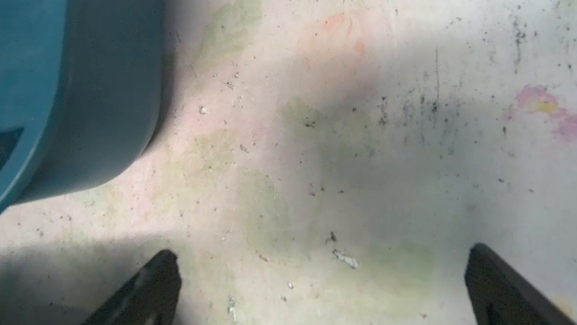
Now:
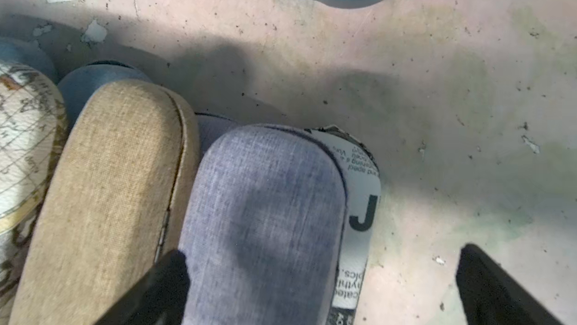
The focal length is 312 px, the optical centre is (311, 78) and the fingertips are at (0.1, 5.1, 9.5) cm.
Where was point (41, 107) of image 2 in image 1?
out of view
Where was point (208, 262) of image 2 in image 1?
out of view
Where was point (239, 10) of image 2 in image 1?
[37, 211]
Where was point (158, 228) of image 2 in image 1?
out of view
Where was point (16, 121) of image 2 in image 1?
out of view
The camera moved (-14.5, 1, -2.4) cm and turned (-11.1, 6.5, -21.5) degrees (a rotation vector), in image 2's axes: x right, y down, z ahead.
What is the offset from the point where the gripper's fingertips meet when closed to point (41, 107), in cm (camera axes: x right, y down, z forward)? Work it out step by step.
Match in image 1: out of view, so can't triangulate
Depth ~ 13.7 cm
Right of the camera = (x - centre x) * depth / focal length = (41 - 311) * 13.7 / 312 = -11.9 cm
Down from the camera = (y - centre y) * depth / focal length = (107 - 78) * 13.7 / 312 = 1.3 cm
Offset = (right, down, depth) - fingertips = (-11.9, 1.3, 13.7) - (0.1, 5.1, 9.5) = (-12.0, -3.8, 4.2) cm
Would the fingertips close on that exact spot? no
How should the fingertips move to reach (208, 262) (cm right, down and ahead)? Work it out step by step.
Match in image 1: out of view, so can't triangulate
Depth ~ 11.2 cm
Right of the camera ~ -3.7 cm
Down from the camera ~ 6.2 cm
Offset = (right, down, depth) - fingertips = (-3.7, 6.2, 11.2) - (0.1, 5.1, 9.5) = (-3.8, 1.1, 1.7) cm
Would the fingertips close on that exact spot? maybe
